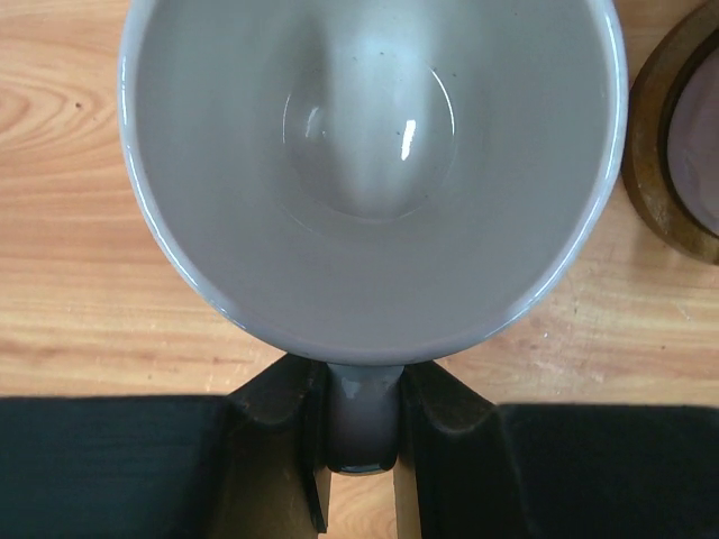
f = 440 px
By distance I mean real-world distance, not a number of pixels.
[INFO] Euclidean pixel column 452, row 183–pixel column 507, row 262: 5.0 cm
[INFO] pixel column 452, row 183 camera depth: 13.5 cm
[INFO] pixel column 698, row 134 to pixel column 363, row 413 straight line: 14.1 cm
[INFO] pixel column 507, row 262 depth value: 9.2 cm
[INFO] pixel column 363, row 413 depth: 10.4 cm
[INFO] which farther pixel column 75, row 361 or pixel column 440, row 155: pixel column 75, row 361
